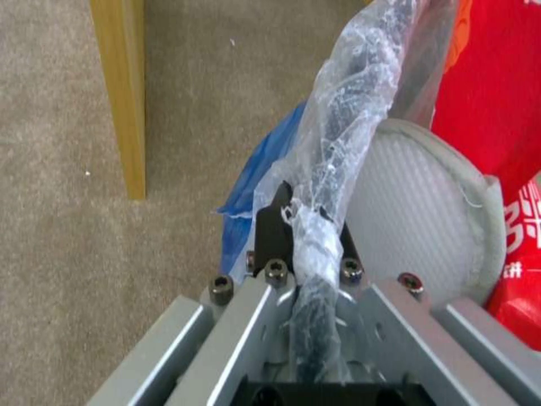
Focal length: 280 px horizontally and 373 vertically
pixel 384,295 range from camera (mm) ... 85
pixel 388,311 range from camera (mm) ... 81
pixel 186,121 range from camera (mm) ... 494
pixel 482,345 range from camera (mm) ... 73
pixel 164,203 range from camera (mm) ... 426
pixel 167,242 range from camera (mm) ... 405
